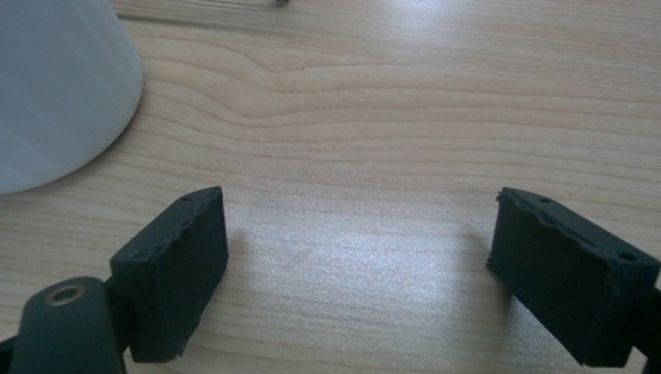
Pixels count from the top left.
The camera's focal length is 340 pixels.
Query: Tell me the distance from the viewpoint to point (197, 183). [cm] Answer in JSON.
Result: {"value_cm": 11.6}
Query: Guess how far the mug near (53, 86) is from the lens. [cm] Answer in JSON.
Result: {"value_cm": 9.3}
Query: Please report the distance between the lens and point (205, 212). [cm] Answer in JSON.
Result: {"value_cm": 7.8}
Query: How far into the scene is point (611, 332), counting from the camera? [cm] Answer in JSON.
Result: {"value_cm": 5.9}
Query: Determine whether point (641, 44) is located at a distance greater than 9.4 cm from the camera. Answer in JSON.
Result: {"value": true}
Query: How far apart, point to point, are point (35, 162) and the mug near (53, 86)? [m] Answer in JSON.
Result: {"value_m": 0.026}
